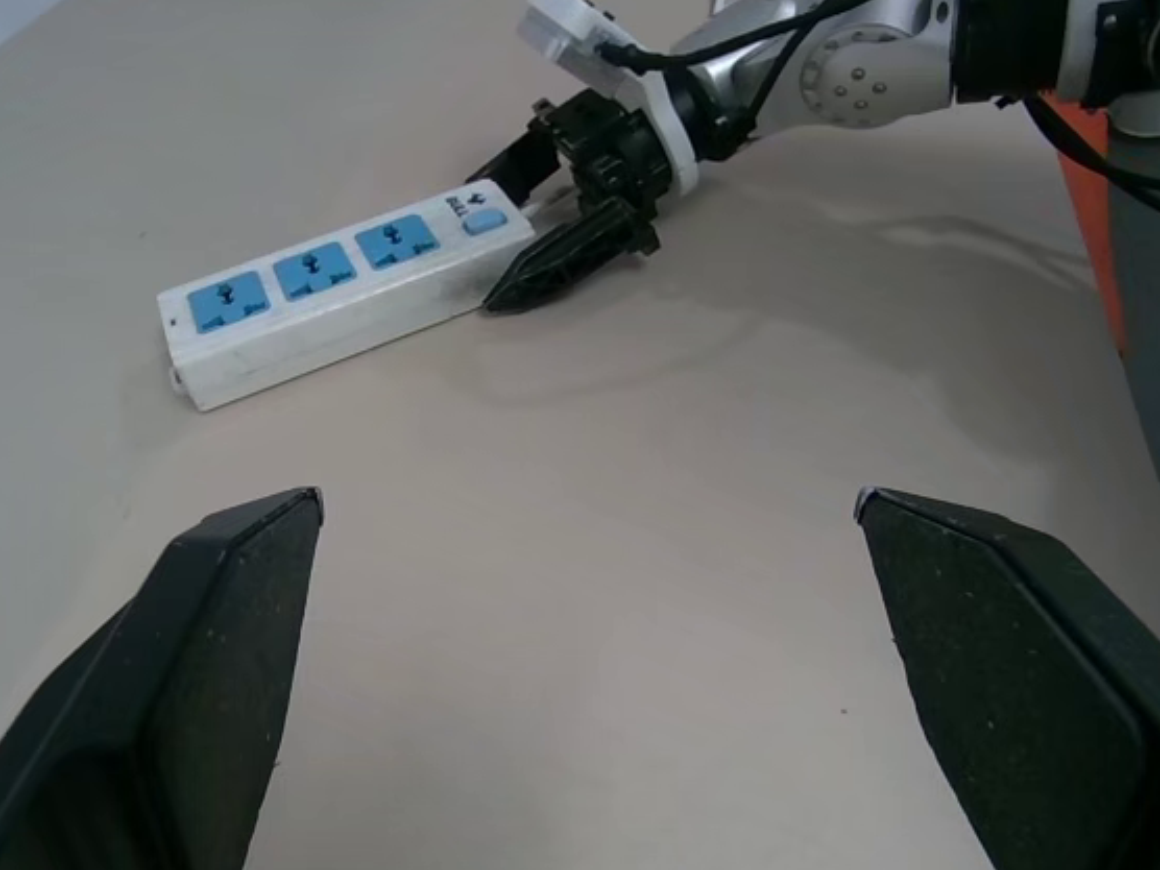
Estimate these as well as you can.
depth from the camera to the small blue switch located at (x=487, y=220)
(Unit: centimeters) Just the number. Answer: 39.3
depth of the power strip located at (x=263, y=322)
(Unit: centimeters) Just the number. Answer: 36.6
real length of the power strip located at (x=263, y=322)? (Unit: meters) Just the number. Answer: 0.174
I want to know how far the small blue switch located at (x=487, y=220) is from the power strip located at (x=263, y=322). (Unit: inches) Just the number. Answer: 4.5
